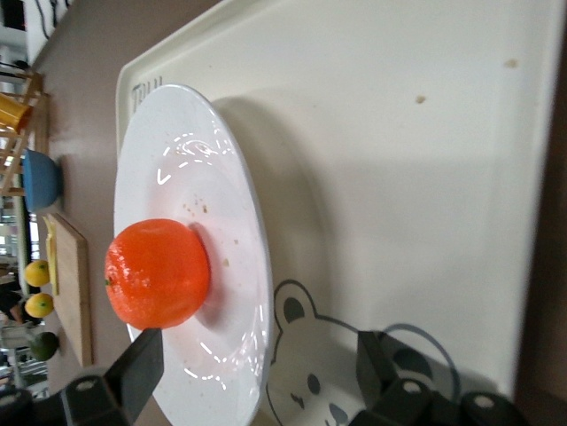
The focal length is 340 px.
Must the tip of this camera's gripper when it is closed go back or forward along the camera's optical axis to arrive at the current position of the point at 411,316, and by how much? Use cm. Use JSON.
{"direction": "back", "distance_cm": 3.1}

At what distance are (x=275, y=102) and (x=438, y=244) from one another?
111 mm

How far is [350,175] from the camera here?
150 millimetres

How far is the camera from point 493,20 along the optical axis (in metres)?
0.10

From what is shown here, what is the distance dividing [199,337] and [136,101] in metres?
0.23

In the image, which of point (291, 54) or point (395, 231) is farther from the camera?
point (291, 54)

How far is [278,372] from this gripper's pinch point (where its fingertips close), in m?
0.04

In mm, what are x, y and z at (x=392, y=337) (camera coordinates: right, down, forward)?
(43, 50, 140)

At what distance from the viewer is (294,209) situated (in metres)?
0.18

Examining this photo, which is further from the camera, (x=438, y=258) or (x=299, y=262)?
(x=299, y=262)

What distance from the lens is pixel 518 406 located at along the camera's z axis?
0.357ft

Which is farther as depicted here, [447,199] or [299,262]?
[299,262]

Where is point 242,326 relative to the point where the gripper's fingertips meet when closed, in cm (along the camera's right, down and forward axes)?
(-1.6, 0.9, 4.6)

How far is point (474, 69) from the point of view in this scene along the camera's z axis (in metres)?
0.11

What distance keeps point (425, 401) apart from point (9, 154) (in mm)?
1027

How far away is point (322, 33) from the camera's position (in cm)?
15.6

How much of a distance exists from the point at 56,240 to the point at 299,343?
74.0cm

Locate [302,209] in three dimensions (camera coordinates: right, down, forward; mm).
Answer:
(8, -2, 173)

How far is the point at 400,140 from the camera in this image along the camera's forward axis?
0.13m

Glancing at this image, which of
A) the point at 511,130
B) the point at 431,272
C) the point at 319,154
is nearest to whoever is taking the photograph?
the point at 511,130

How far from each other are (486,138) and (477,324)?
6.1 centimetres

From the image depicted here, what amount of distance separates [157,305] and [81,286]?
0.47 m

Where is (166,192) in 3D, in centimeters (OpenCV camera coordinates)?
(-9.0, -1.7, 25.7)

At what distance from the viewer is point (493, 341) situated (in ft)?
0.36

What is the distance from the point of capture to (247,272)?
201mm

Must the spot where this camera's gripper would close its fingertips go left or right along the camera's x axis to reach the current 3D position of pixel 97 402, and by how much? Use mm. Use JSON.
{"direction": "left", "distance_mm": 44}

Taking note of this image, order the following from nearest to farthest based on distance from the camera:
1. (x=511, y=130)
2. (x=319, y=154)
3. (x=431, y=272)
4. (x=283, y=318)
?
1. (x=511, y=130)
2. (x=431, y=272)
3. (x=319, y=154)
4. (x=283, y=318)
